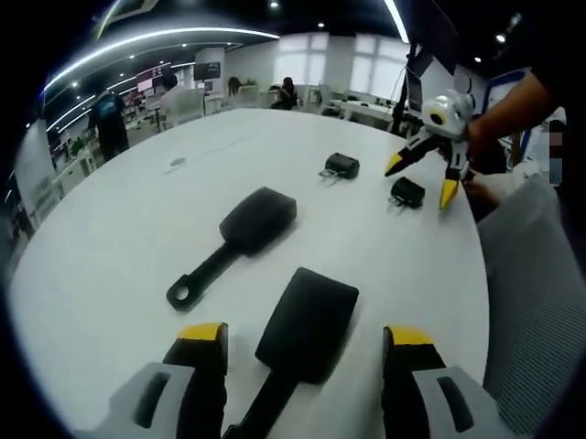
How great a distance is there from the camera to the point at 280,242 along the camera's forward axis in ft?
0.668

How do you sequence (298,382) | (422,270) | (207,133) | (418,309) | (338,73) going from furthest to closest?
1. (338,73)
2. (207,133)
3. (422,270)
4. (418,309)
5. (298,382)

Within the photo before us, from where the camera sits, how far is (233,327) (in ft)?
0.445

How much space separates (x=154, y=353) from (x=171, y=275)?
81mm

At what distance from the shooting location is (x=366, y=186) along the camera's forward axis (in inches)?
12.07

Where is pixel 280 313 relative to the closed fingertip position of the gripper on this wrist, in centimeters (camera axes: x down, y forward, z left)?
(-1.0, 0.3, 1.7)

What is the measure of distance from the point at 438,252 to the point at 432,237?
0.094ft

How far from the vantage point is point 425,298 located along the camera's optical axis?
0.533 feet

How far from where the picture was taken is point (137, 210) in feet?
0.744

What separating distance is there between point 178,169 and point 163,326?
1.052 feet

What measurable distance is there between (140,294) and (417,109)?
44.17 inches

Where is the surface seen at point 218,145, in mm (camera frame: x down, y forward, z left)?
(-227, 415, 207)

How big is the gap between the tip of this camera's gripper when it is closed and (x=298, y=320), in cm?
0.8

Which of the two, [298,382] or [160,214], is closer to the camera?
[298,382]

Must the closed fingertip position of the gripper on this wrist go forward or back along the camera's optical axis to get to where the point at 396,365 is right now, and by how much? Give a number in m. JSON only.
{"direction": "back", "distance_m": 0.051}

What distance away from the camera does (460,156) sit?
214mm

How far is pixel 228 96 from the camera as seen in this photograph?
10.981 feet

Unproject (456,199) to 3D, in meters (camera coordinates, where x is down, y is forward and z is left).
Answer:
(-0.083, 0.327, -0.342)

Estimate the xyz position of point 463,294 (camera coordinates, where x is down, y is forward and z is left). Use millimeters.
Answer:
(67, 165, -191)

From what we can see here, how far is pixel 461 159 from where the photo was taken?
0.213m

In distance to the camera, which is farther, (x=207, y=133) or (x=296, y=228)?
(x=207, y=133)

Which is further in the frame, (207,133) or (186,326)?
(207,133)

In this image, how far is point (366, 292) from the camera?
0.168 m

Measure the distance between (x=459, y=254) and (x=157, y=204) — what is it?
45.1 cm

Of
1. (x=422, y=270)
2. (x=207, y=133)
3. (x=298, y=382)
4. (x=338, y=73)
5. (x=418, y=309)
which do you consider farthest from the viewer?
(x=338, y=73)

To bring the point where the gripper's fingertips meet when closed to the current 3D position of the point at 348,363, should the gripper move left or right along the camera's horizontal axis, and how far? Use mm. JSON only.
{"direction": "right", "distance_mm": 31}

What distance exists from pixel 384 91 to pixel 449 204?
183.48 inches
